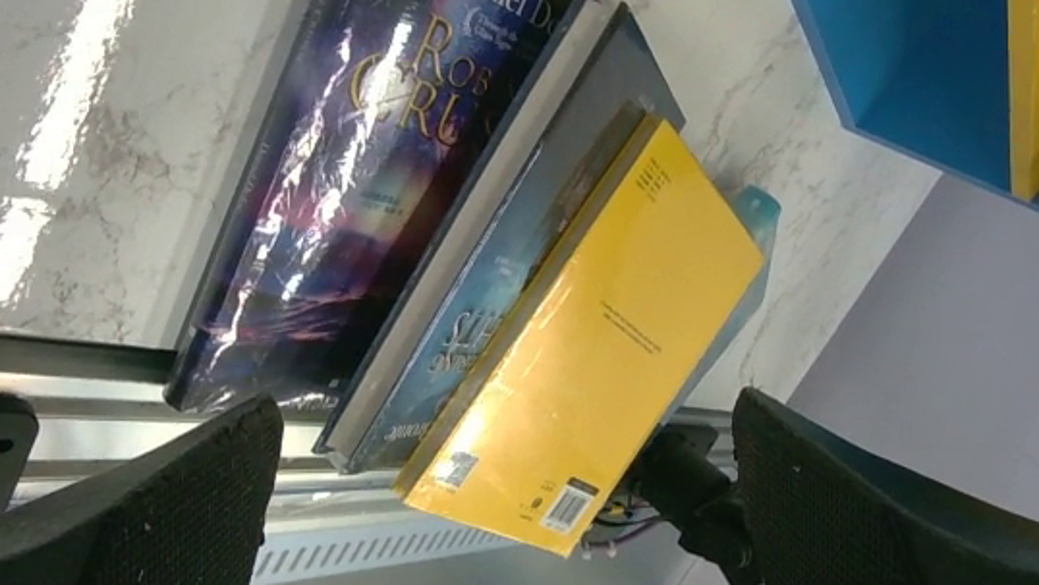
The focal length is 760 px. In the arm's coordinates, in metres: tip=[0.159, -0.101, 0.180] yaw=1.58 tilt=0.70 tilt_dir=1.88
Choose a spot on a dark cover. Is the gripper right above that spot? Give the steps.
Dark cover: pixel (431, 16)
Where the gripper would land: (177, 102)
Error right in the image ≈ 0.090 m
Error up in the image ≈ 0.015 m
Image right, in the arm's axes = (cos(yaw), sin(yaw)) = (cos(1.58), sin(1.58)) = (-0.009, 1.000)
Image up, in the arm's axes = (-sin(yaw), cos(yaw)) = (-1.000, -0.009)
Move = error right × image right + error up × image up = 0.090 × (-0.009, 1.000) + 0.015 × (-1.000, -0.009) = (-0.016, 0.090) m
Target = tip + move = (0.159, -0.101) + (-0.016, 0.090) = (0.143, -0.011) m
Length of the move = √((-0.016)² + 0.090²) = 0.091 m
Lined up (within 0.02 m)? 0.091 ≥ 0.02, so no
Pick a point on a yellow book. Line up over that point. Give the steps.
Yellow book: pixel (638, 286)
Where the gripper would land: (177, 102)
Error right in the image ≈ 0.179 m
Error up in the image ≈ -0.132 m
Image right, in the arm's axes = (cos(yaw), sin(yaw)) = (cos(1.58), sin(1.58)) = (-0.009, 1.000)
Image up, in the arm's axes = (-sin(yaw), cos(yaw)) = (-1.000, -0.009)
Move = error right × image right + error up × image up = 0.179 × (-0.009, 1.000) + (-0.132) × (-1.000, -0.009) = (0.130, 0.180) m
Target = tip + move = (0.159, -0.101) + (0.130, 0.180) = (0.289, 0.079) m
Length of the move = √(0.130² + 0.180²) = 0.222 m
Lined up to begin with (within 0.02 m)? 0.222 ≥ 0.02, so no
